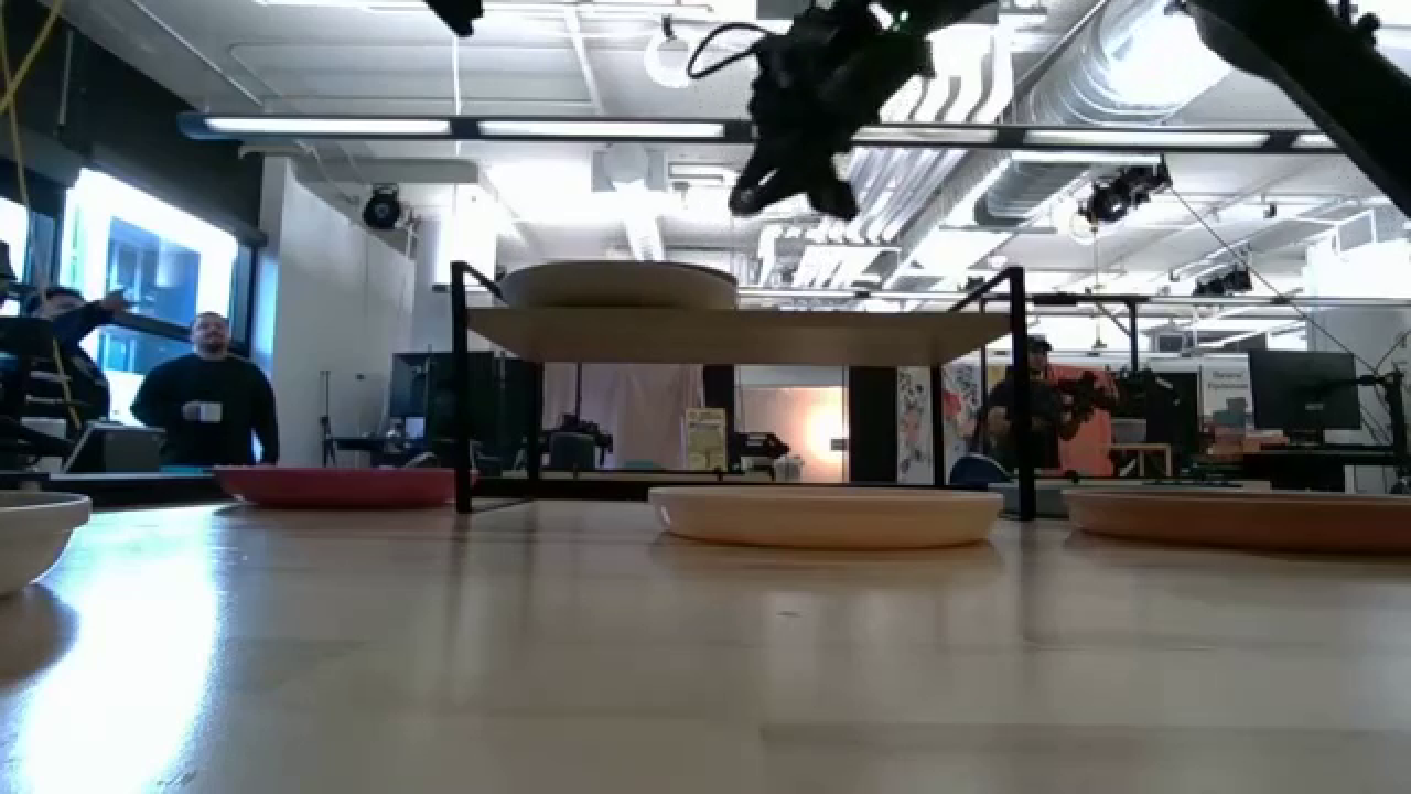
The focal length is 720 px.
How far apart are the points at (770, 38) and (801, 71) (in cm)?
4.1
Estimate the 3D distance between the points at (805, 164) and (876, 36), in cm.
12.8
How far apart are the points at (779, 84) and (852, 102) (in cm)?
7.4
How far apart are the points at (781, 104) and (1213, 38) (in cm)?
30.9
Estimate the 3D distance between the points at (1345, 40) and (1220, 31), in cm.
7.0
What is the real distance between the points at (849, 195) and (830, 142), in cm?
5.1
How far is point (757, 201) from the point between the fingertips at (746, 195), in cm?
1.2
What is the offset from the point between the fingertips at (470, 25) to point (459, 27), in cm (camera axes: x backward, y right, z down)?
-0.8, -1.0, -0.2
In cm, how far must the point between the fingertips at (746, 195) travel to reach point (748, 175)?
1.7
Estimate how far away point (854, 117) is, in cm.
63.0
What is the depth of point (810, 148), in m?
0.648
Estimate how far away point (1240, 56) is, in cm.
49.1
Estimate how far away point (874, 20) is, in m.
0.665
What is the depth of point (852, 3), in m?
0.643
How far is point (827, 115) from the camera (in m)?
0.621
